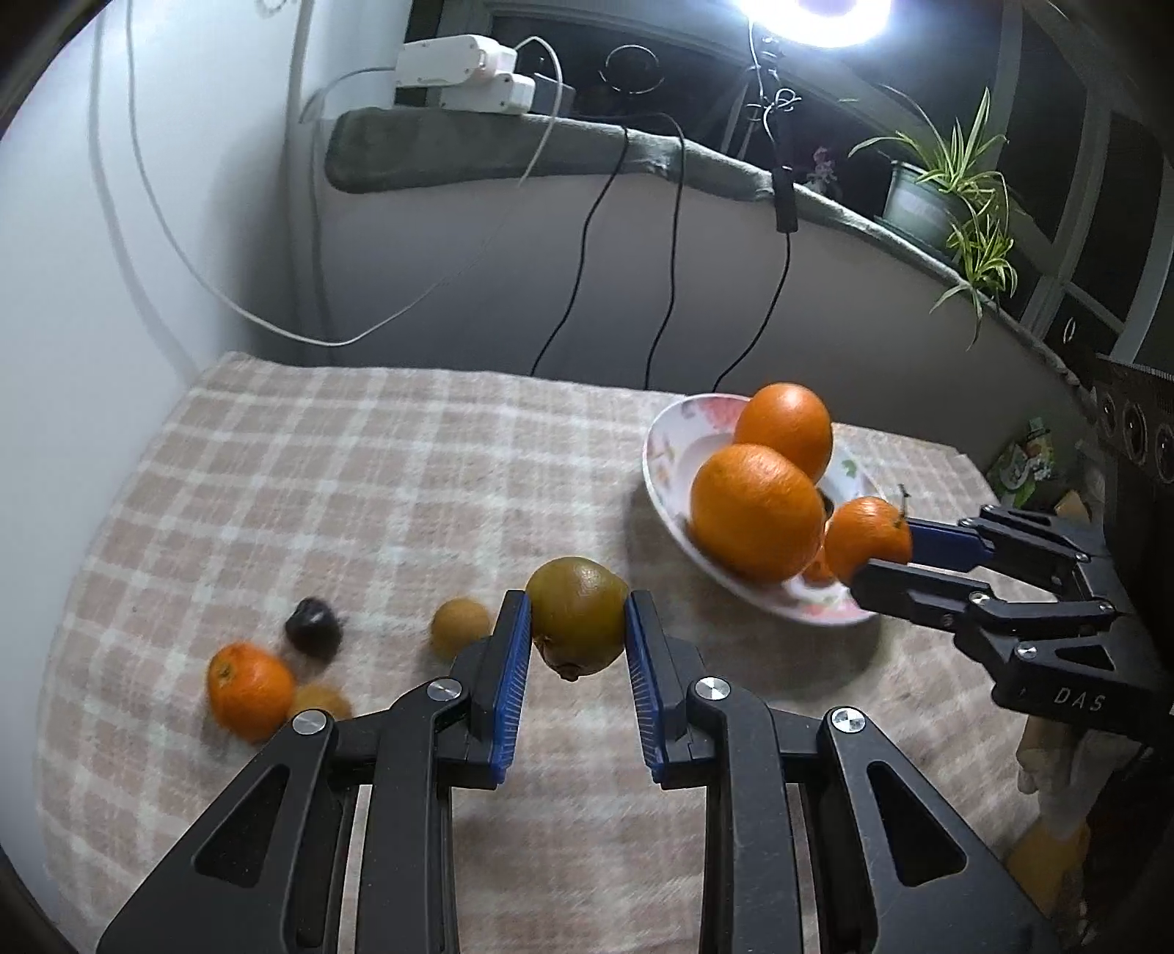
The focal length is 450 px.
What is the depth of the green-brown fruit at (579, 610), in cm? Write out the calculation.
True span ≈ 3.3 cm
Opposite edges: (572, 557), (588, 674)
Apparent span = sqrt((588 - 572)^2 + (674 - 557)^2) = 118 px
Depth = focal length * true span / apparent span = 450 * 3.3 / 118 = 12.6 cm
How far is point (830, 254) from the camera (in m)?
0.384
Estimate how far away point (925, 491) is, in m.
0.342
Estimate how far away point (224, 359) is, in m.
0.275
